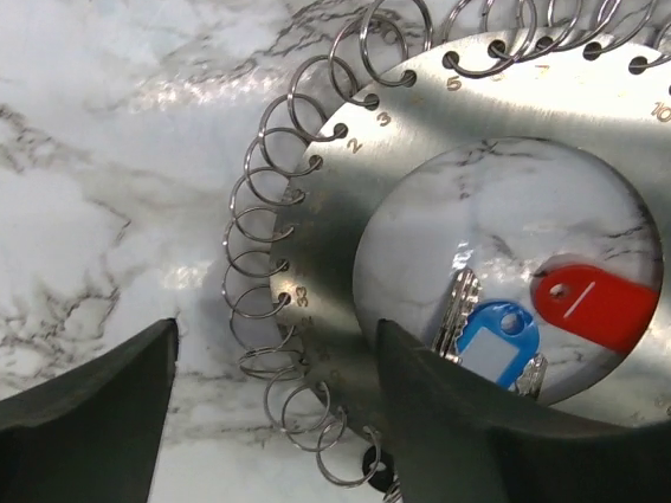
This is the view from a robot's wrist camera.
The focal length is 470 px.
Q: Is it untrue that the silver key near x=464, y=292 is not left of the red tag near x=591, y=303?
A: yes
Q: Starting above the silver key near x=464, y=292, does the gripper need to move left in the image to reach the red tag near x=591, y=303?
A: no
